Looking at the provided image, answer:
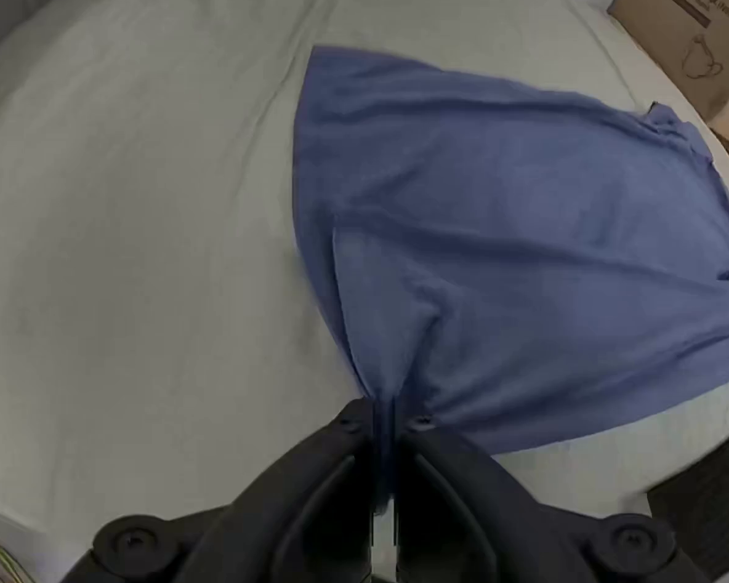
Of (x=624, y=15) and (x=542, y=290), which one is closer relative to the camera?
(x=542, y=290)

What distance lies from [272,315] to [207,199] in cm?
8.8

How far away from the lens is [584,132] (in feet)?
0.938

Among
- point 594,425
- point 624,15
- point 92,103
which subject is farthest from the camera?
point 624,15

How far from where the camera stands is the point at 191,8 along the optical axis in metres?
0.298

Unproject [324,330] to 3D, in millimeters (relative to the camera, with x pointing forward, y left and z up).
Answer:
(188, 21, -21)

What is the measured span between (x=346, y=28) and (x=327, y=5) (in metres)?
0.070

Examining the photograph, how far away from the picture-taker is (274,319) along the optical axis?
0.186 m

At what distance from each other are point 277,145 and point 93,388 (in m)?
0.196

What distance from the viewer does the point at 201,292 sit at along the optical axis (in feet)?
0.605

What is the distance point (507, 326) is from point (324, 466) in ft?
0.514

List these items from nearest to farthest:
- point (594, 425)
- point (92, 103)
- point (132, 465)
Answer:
point (132, 465) < point (594, 425) < point (92, 103)

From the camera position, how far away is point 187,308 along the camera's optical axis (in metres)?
0.180

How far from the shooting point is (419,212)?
22.4 centimetres

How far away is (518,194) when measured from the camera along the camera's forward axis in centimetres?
23.8

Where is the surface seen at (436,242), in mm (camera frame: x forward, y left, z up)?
(215, -45, 30)

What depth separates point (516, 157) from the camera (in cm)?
25.4

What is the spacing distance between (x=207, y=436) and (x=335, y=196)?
16.0cm

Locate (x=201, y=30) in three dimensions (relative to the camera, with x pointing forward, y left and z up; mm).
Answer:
(279, 181, 274)

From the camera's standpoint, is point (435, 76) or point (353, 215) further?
point (435, 76)

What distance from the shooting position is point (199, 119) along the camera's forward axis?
22.8cm

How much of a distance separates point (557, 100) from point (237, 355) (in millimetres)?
377

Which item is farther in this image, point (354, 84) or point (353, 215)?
point (354, 84)
